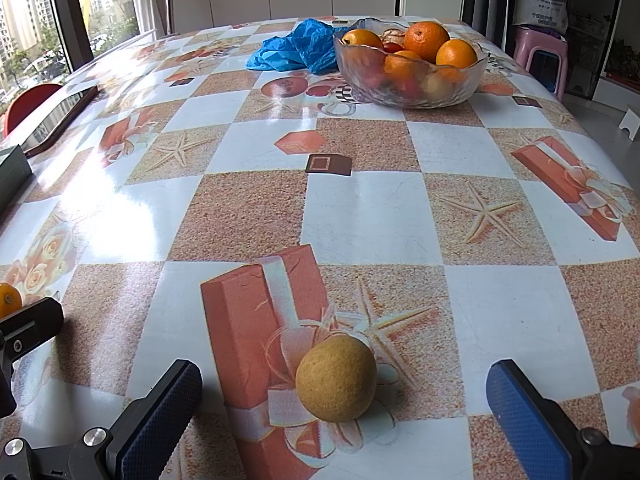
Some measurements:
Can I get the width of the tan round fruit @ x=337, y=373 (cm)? About 2.4cm, judging by the image.
